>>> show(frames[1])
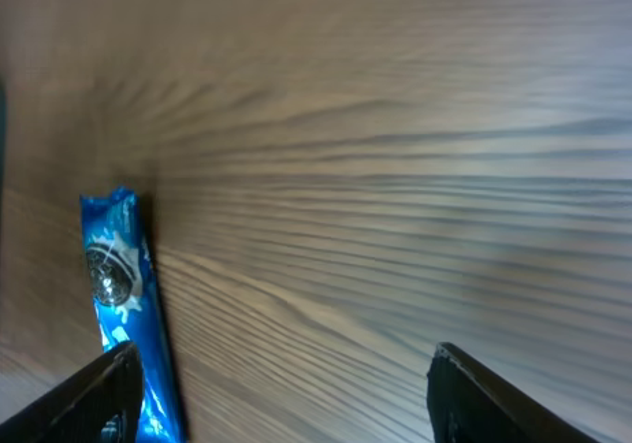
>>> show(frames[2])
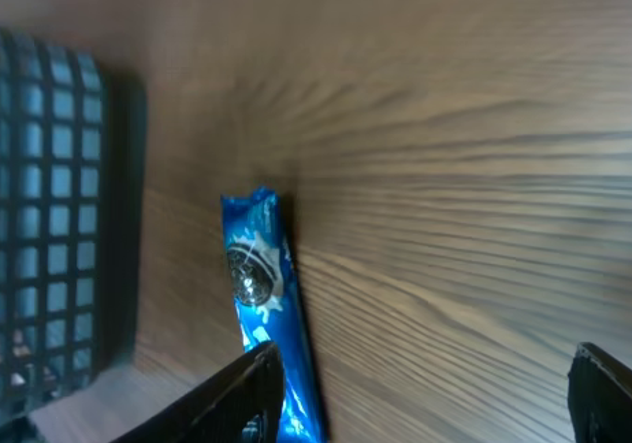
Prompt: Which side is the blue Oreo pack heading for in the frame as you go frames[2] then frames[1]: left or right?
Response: Left.

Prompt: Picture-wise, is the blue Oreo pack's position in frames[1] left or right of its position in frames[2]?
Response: Left.

